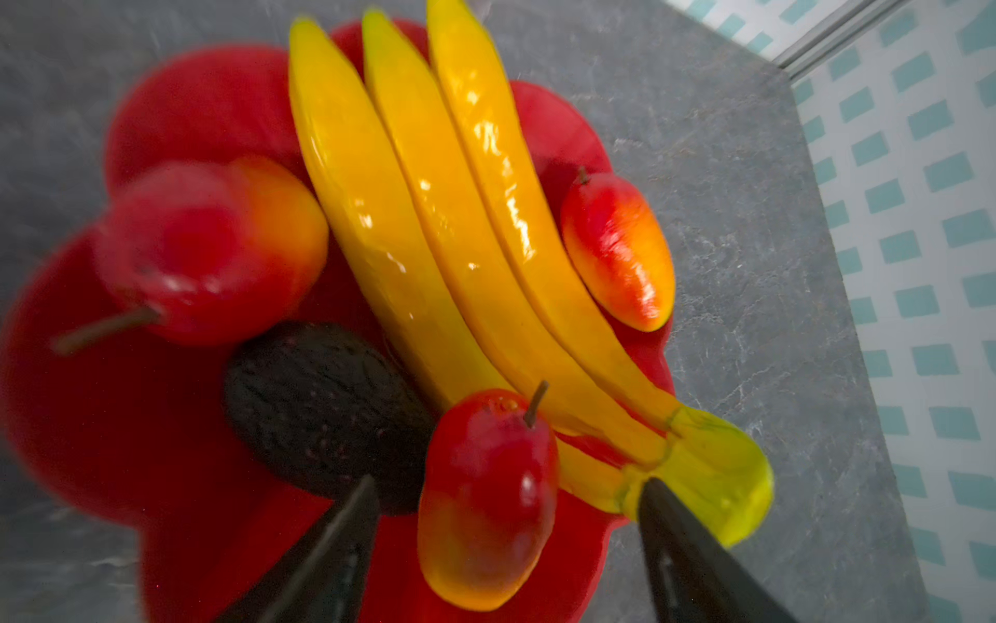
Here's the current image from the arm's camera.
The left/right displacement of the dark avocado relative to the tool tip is five centimetres to the left.
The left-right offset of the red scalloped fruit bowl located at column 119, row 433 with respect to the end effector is eleven centimetres to the left.
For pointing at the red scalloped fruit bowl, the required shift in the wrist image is up.
